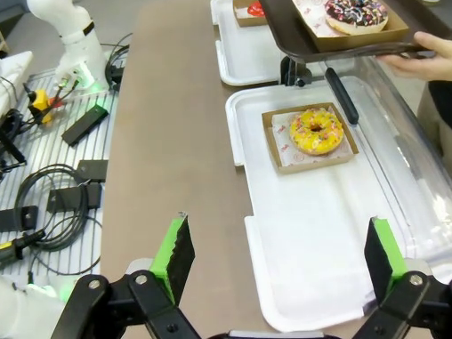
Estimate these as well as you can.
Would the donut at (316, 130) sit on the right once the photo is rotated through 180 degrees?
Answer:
no
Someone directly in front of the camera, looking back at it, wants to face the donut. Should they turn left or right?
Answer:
left
